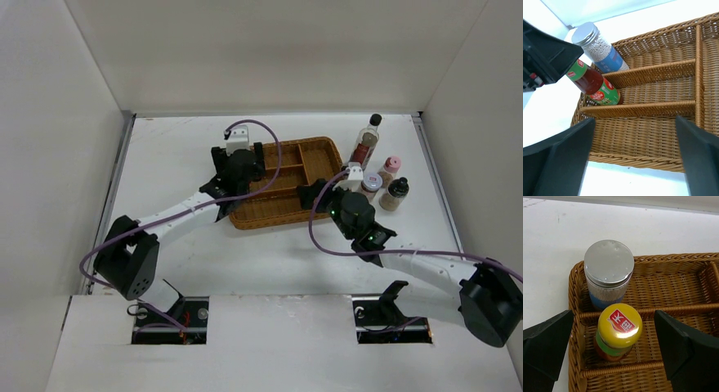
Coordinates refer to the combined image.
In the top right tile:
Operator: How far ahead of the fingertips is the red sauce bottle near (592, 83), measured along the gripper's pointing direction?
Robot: About 5.6 inches along the axis.
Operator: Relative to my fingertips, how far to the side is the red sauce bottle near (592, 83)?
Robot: About 3.4 inches left.
